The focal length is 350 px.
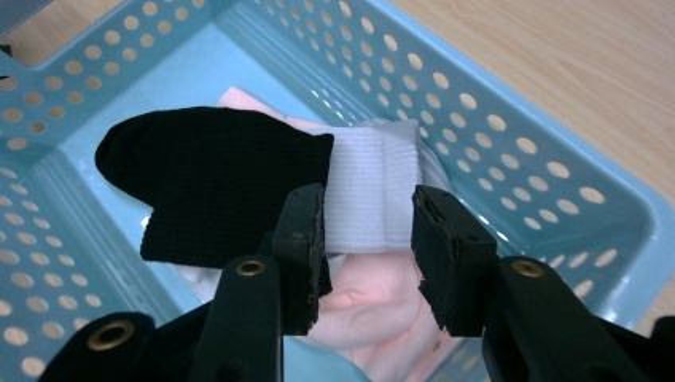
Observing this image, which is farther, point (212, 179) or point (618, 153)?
point (618, 153)

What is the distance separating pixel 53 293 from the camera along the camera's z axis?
167mm

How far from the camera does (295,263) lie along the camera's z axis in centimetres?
7.5

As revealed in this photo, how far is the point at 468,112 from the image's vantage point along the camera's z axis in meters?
0.15

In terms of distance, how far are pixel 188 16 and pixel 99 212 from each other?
0.15m

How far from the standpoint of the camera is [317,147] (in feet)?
0.59

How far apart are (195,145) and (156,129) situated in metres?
0.04

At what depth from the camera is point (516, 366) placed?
62mm

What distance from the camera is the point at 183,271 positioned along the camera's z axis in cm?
18.1

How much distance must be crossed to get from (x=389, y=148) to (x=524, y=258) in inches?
4.72

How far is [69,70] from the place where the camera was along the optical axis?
212 millimetres

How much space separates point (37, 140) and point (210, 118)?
0.12 meters

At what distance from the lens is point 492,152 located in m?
0.16

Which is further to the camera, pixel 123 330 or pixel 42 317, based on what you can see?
pixel 42 317

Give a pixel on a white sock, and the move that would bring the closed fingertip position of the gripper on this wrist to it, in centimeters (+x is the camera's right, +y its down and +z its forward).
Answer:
(370, 194), offset (0.9, -0.4, 7.0)

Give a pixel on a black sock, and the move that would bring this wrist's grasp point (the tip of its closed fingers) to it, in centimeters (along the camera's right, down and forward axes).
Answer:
(215, 187), offset (-7.2, -0.8, 6.8)

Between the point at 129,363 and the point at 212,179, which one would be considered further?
the point at 212,179

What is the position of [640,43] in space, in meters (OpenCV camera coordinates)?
(0.198, -0.096, 0.224)

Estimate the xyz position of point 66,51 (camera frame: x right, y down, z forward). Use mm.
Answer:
(-161, -83, 204)

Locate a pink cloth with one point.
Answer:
(378, 306)
